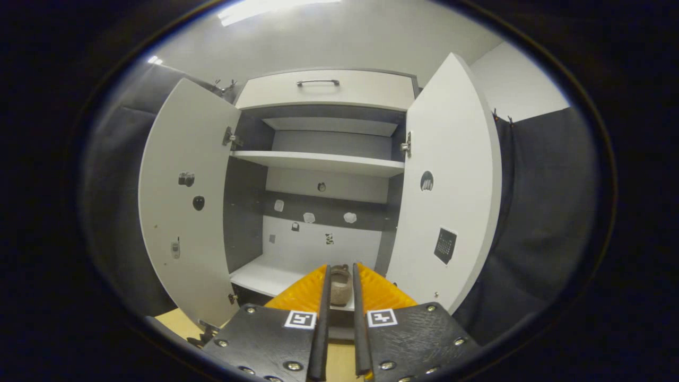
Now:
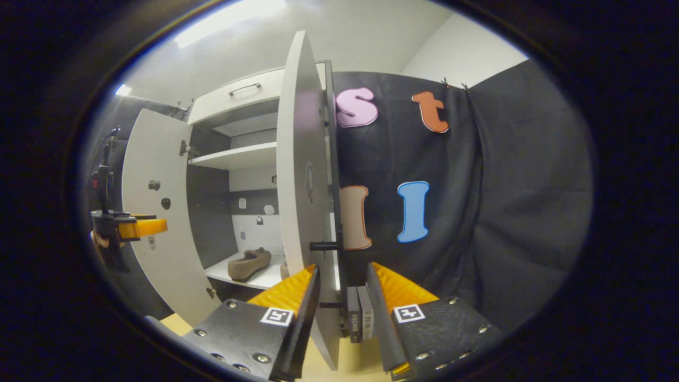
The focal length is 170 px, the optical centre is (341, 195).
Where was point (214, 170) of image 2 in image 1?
[254, 165]
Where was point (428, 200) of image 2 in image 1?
hidden
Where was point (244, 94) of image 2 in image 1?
[317, 89]
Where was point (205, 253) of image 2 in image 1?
[231, 256]
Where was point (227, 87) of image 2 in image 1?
[292, 75]
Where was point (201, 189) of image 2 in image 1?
[236, 184]
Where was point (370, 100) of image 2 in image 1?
hidden
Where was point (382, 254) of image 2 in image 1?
hidden
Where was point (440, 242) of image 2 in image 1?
hidden
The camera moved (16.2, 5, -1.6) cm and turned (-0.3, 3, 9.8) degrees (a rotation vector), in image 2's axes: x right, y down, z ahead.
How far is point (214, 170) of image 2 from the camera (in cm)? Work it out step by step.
In image 1: (254, 165)
Lens distortion: too large to triangulate
Estimated depth ≈ 56.9 cm
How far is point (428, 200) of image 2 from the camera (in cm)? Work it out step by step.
In image 1: hidden, so can't triangulate
Estimated depth ≈ 69.5 cm
